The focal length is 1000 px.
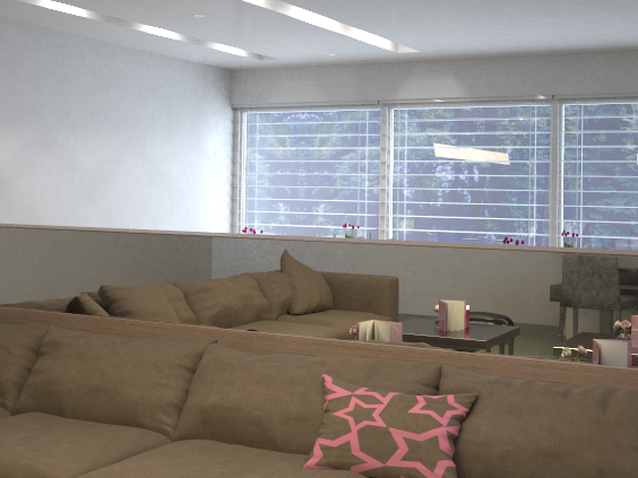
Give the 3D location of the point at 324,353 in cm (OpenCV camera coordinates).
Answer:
(2, 37, 332)

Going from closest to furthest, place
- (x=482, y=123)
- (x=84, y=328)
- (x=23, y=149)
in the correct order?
1. (x=84, y=328)
2. (x=23, y=149)
3. (x=482, y=123)

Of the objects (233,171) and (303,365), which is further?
(233,171)

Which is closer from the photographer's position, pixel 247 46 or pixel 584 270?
pixel 584 270

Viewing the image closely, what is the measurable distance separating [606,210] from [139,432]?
23.2ft

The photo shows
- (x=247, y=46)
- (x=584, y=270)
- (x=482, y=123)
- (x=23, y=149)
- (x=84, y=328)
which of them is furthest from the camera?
(x=482, y=123)

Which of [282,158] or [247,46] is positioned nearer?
[247,46]

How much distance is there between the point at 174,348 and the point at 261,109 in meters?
7.80

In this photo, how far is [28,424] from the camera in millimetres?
3249

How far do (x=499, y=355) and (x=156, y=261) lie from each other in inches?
50.5

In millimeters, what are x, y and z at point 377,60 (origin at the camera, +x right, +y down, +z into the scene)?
(587, -1800, 10002)

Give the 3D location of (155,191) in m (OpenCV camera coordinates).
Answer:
(-1.61, -0.47, 9.80)

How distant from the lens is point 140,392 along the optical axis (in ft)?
10.6

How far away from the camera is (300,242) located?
3.35 m

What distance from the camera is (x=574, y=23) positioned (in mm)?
7683

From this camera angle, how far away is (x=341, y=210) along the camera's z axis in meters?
10.6

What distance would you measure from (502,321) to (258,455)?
83 centimetres

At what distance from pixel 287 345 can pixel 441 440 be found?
2.66 feet

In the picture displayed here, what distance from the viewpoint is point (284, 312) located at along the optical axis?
133 inches

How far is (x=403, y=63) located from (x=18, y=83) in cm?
391

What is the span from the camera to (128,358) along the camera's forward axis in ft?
10.9

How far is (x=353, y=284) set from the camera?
3.27m

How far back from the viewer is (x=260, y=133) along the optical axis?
1101 cm
